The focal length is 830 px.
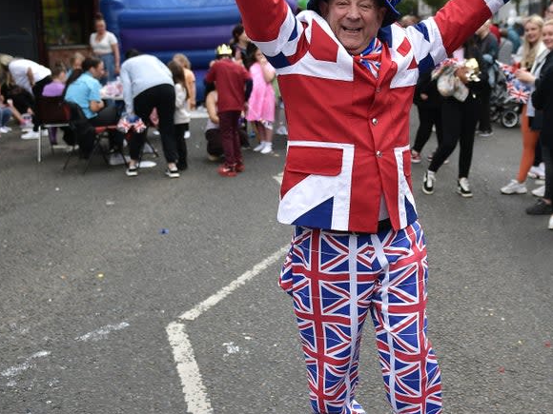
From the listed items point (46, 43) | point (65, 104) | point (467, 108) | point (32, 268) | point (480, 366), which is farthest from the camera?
point (46, 43)

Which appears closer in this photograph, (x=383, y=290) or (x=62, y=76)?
(x=383, y=290)

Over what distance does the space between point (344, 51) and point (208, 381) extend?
2172mm

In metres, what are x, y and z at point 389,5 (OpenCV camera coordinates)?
(0.41, -0.73, 2.93)

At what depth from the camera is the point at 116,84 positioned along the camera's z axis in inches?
482

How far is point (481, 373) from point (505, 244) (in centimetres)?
285

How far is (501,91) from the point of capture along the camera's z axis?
48.5 feet

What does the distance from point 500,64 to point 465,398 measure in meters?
10.2

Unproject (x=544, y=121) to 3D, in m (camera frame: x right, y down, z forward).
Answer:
(2.41, -0.77, 7.17)

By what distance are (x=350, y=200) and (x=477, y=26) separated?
2.81 ft

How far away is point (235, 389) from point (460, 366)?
3.97 feet

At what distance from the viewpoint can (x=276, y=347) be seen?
4.79 metres

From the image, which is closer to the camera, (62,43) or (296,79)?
(296,79)

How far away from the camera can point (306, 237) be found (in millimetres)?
3044

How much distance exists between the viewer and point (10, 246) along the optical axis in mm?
7539

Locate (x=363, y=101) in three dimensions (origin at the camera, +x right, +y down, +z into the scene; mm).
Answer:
(313, -379, 2927)

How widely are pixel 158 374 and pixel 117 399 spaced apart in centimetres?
33

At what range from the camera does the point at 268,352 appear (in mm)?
4724

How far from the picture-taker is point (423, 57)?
3.05 meters

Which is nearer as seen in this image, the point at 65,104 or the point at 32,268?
the point at 32,268

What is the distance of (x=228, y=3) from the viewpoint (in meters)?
17.7

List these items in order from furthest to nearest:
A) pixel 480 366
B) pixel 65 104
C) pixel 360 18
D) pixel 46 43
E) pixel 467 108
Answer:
1. pixel 46 43
2. pixel 65 104
3. pixel 467 108
4. pixel 480 366
5. pixel 360 18

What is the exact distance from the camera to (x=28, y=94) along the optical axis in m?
15.4
